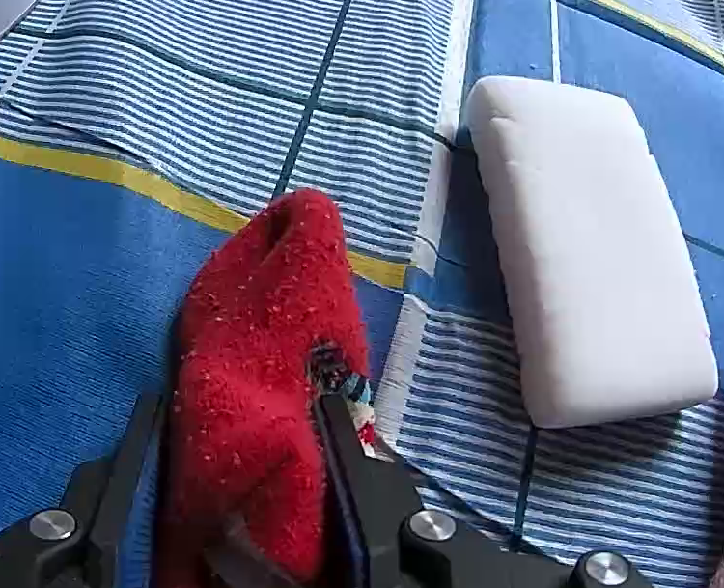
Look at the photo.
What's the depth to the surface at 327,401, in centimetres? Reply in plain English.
Roughly 10.9 cm.
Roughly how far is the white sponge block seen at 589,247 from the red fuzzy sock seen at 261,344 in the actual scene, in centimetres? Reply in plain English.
I get 8.3 cm.
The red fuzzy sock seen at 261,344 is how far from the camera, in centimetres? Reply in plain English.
Somewhere near 11.5 cm.
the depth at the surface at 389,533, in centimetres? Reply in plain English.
I'd estimate 8.1 cm.
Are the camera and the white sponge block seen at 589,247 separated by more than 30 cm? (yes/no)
No.
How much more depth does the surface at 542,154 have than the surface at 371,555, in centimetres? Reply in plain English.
Something like 7.4 cm.
